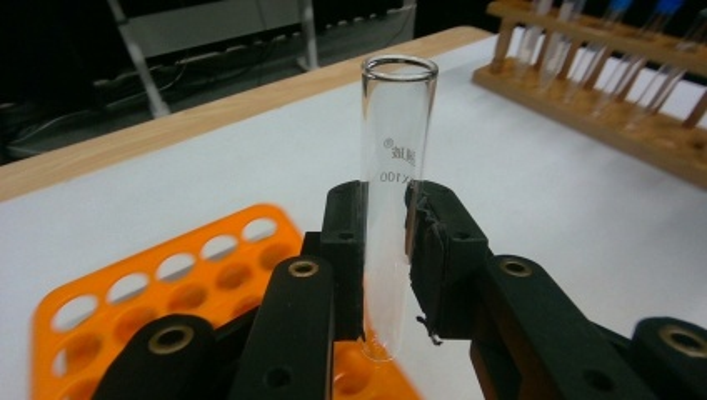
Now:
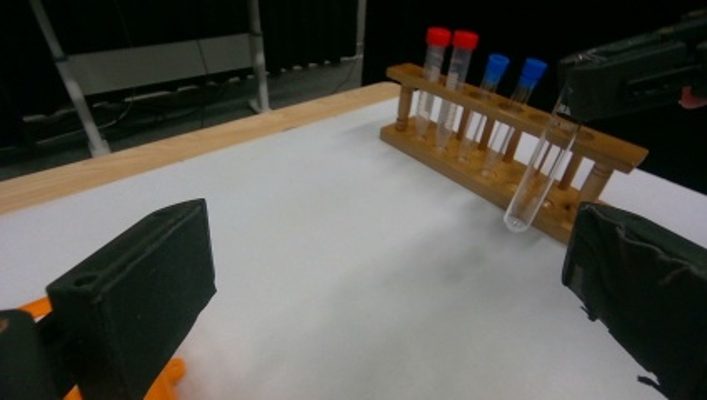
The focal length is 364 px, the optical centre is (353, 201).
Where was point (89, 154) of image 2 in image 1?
[150, 116]
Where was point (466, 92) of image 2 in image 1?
[584, 24]
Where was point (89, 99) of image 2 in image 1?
[148, 61]
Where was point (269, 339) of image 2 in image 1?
hidden
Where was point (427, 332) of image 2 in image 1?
[559, 267]
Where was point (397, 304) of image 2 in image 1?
[523, 240]
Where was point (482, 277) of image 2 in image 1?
[607, 217]
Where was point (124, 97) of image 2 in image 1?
[178, 59]
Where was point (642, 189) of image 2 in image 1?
out of view
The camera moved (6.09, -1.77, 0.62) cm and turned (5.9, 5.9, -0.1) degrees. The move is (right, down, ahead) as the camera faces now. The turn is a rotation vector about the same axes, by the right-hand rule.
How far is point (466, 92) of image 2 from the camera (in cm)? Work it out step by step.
Match in image 1: (584, 24)
Lens distortion: small
With the camera's turn undone = (584, 24) rotated by (-5.9, -5.9, 0.1) degrees = (527, 77)
Parallax in x = 527 − 466 = 61 px
Pixels from centre = 527 − 353 = 174 px
Depth = (focal length × move right − pixels from centre × move ahead) / parallax = (364 × 6.09 − 174 × 0.62) / 61 = (2216.76 − 107.88) / 61 = 2108.88 / 61 = 34.6 cm
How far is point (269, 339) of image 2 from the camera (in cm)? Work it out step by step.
Match in image 1: hidden, so can't triangulate
Estimated depth ≈ 22.5 cm
